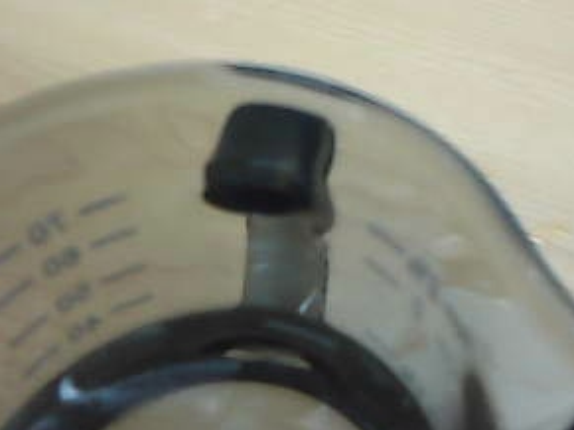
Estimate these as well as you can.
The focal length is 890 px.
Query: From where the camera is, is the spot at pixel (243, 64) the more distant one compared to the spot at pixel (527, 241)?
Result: yes
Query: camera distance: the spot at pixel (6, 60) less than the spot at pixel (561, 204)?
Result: no
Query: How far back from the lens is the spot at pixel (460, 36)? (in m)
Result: 0.281 m
